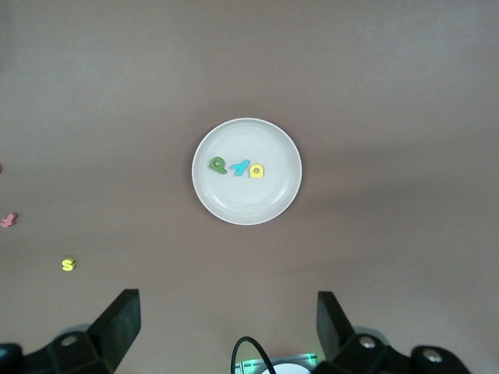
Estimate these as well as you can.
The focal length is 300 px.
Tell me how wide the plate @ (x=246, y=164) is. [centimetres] 19.7 cm.
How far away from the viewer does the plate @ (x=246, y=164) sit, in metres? 0.556 m.
